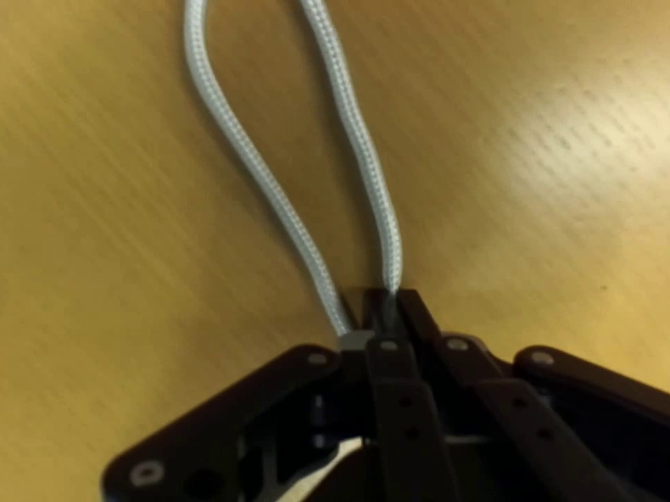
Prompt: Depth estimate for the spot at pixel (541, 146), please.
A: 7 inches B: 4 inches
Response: A

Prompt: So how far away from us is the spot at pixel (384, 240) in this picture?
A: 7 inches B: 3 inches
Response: A

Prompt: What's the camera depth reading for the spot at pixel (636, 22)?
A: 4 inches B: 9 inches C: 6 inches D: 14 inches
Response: C

